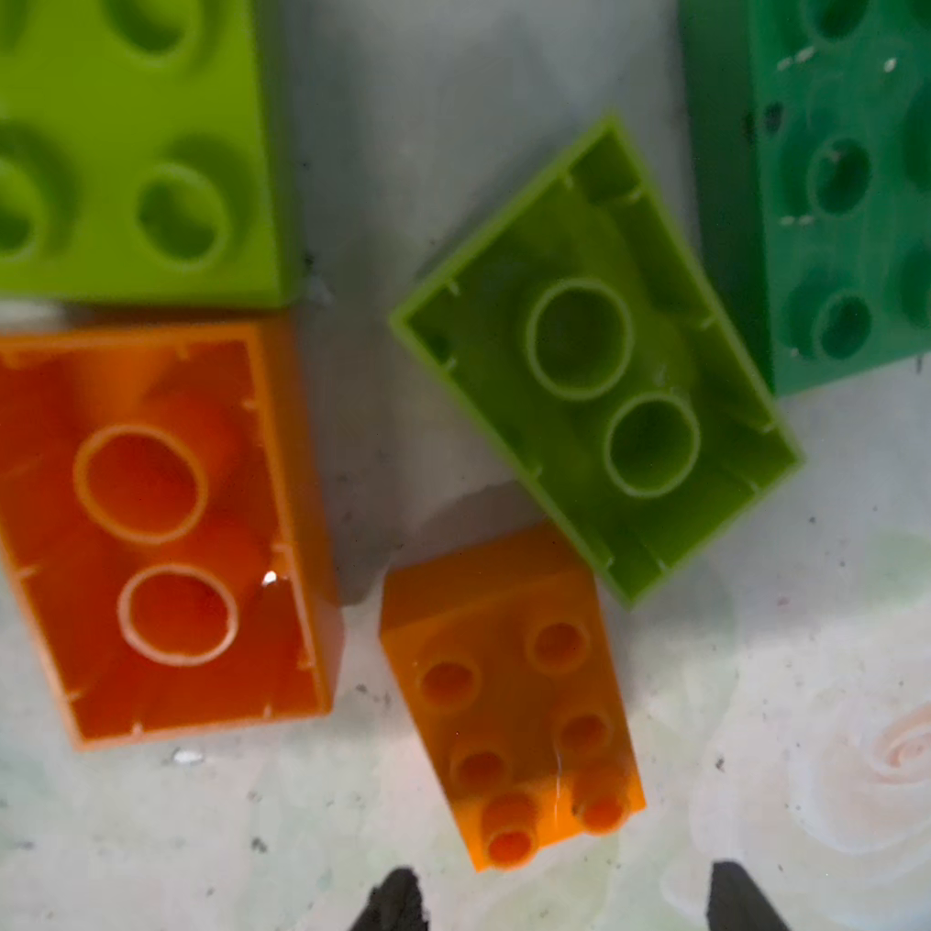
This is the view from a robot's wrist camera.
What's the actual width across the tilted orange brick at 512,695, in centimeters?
Roughly 3.1 centimeters.
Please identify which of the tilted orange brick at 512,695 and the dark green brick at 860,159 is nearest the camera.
The dark green brick.
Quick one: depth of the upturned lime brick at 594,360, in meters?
Roughly 0.077 meters.
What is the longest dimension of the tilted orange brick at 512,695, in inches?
Roughly 1.9 inches.
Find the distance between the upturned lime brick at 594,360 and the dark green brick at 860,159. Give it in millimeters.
Roughly 38 millimeters.
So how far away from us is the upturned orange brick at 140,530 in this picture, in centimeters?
Roughly 7.2 centimeters.
